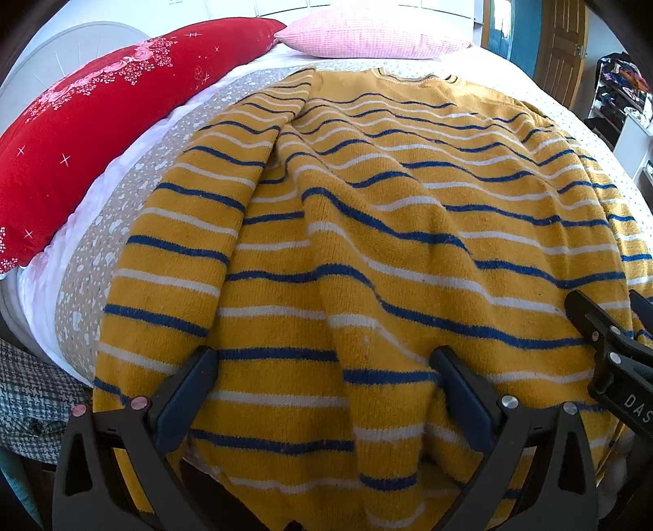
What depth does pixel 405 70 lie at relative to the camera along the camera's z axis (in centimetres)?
35.0

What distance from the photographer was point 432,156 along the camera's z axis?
0.162 metres

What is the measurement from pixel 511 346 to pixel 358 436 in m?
0.080

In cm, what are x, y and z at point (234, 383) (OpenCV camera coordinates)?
(-4.2, 4.9, 9.9)

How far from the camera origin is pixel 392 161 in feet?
0.481

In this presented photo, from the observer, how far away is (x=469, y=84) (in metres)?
0.248

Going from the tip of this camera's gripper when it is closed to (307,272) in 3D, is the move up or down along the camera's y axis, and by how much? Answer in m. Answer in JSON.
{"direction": "up", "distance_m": 0.035}

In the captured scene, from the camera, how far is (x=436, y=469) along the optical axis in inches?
3.08

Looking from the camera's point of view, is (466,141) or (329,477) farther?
(466,141)

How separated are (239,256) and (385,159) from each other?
0.108 m

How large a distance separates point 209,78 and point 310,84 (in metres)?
0.357

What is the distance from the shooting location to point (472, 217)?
0.132 meters

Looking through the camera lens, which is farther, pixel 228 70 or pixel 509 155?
pixel 228 70

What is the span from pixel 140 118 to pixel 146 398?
478 mm

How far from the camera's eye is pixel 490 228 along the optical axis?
12.7cm

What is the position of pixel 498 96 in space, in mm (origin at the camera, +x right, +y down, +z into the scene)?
(245, -255, 232)

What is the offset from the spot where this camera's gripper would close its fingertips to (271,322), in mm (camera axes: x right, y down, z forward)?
(-26, -12, -18)

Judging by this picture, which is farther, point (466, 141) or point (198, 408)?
point (466, 141)

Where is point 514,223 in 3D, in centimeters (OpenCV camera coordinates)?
(11.9, -3.2, 12.7)

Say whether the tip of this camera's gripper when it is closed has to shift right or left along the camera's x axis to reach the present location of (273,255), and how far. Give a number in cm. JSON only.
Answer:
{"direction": "left", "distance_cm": 2.9}

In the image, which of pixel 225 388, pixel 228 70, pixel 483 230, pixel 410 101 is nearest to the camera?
pixel 225 388

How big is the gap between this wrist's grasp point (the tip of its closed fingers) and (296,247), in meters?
0.051

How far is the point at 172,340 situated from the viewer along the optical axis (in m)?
0.096

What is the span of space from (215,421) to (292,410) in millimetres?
37

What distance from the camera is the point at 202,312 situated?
0.110 metres

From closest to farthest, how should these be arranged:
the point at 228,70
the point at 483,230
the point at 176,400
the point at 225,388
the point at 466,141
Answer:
the point at 176,400
the point at 225,388
the point at 483,230
the point at 466,141
the point at 228,70

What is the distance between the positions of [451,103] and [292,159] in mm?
204
